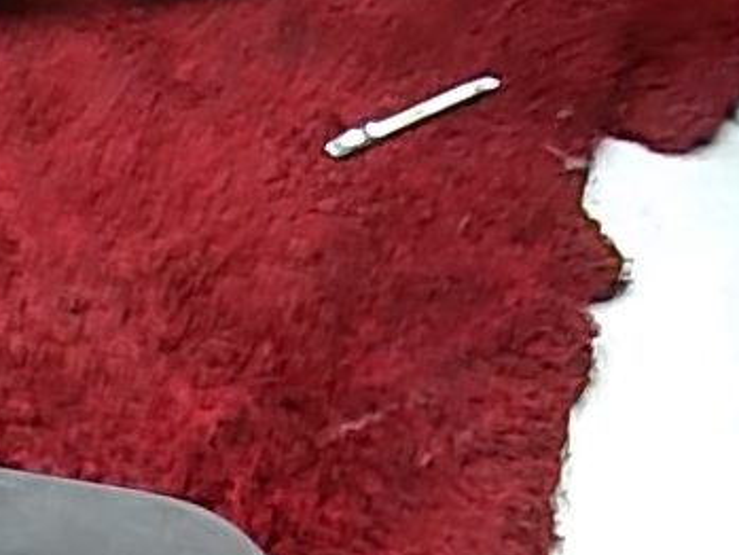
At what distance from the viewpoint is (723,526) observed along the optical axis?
2.043ft

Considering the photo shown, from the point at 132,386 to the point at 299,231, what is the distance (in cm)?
14.3

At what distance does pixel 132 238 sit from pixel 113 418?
0.430ft

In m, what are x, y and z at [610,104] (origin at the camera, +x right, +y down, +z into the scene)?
(0.152, -0.109, 0.843)

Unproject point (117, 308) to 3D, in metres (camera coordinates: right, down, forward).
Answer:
(-0.134, 0.016, 0.697)

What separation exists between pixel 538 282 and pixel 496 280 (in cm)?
2.4

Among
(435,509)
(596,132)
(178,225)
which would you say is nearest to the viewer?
(435,509)

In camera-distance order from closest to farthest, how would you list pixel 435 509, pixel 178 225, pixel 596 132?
pixel 435 509 < pixel 178 225 < pixel 596 132

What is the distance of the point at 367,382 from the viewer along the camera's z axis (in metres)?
0.652

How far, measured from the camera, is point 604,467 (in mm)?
654

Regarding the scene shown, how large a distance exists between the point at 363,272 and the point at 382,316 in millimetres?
38

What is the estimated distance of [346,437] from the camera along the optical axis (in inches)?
24.51

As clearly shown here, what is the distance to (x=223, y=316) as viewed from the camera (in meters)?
0.699

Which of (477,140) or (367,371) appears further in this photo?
(477,140)

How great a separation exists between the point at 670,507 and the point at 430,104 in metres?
0.306

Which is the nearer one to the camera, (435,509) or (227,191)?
(435,509)

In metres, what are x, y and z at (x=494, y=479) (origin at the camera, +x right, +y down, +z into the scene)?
(0.057, 0.093, 0.615)

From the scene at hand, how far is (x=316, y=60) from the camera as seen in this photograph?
88.3cm

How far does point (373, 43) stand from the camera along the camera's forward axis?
887mm

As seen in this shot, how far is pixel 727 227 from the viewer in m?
0.779

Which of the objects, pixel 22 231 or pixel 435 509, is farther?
pixel 22 231

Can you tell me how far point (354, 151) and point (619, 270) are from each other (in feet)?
0.572

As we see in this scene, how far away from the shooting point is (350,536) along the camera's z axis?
0.587m
